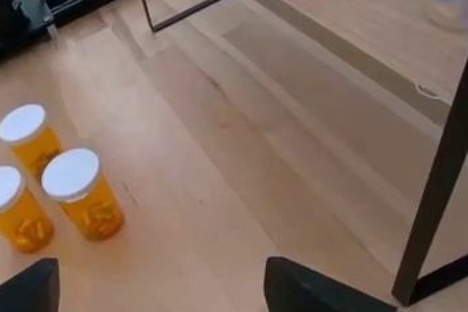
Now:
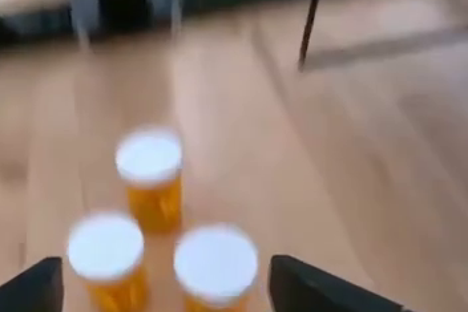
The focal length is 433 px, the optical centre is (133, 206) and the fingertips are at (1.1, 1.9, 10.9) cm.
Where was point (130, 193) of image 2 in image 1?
[17, 152]
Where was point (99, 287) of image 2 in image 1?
[11, 230]
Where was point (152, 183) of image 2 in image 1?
[27, 140]
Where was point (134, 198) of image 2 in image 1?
[21, 156]
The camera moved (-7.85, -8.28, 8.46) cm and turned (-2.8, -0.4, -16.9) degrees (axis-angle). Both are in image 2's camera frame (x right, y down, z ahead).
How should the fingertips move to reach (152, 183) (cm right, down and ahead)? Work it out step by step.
In image 1: (27, 140)
Lens distortion: small
Corrected for the turn = (27, 140) rotated by (2.8, 0.4, 16.9) degrees = (56, 91)
Parallax in x = 56 − 152 = -96 px
Pixels from centre = 56 − 133 = -77 px
Depth = (focal length × move right − pixels from centre × move ahead) ÷ parallax = (433 × (-7.85) − (-77) × 8.46) ÷ (-96) = (-3399.05 − (-651.42)) ÷ (-96) = -2747.63 ÷ (-96) = 28.6 cm
Right of the camera = (x − centre x) × depth ÷ focal length = (152 − 133) × 28.6 ÷ 433 = 1.3 cm
Down from the camera = (y − centre y) × depth ÷ focal length = (183 − 206) × 28.6 ÷ 433 = -1.5 cm
Offset = (right, down, depth) − fingertips = (1.3, -1.5, 28.6) − (1.1, 1.9, 10.9) = (0.2, -3.4, 17.7) cm
Between the fingers? no
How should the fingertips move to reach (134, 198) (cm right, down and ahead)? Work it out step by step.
In image 1: (21, 156)
Lens distortion: small
Corrected for the turn = (21, 156) rotated by (2.8, 0.4, 16.9) degrees = (46, 105)
Parallax in y = 105 − 198 = -93 px
Pixels from centre = 105 − 206 = -101 px
Depth = (focal length × move down − pixels from centre × move ahead) ÷ parallax = (433 × (-8.28) − (-101) × 8.46) ÷ (-93) = (-3585.24 − (-854.46)) ÷ (-93) = -2730.78 ÷ (-93) = 29.4 cm
Right of the camera = (x − centre x) × depth ÷ focal length = (134 − 133) × 29.4 ÷ 433 = 0.1 cm
Down from the camera = (y − centre y) × depth ÷ focal length = (198 − 206) × 29.4 ÷ 433 = -0.5 cm
Offset = (right, down, depth) − fingertips = (0.1, -0.5, 29.4) − (1.1, 1.9, 10.9) = (-1.0, -2.4, 18.5) cm
Between the fingers? no
